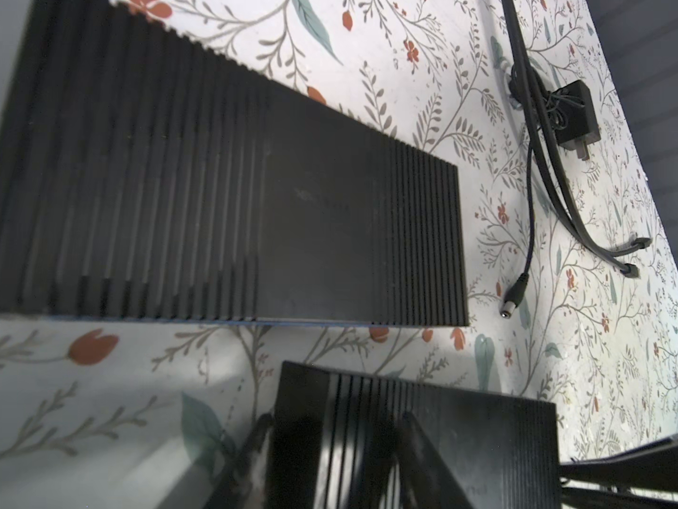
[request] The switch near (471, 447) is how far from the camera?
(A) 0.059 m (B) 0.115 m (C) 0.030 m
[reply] (B)
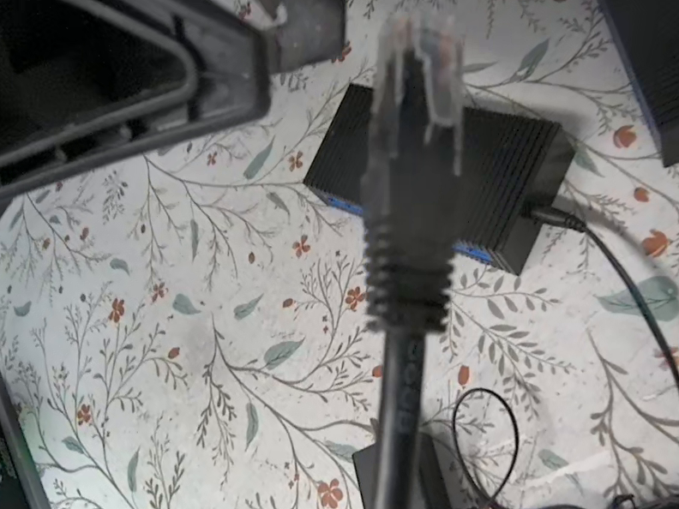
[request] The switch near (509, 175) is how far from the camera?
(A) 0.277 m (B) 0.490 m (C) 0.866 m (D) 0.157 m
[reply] (A)
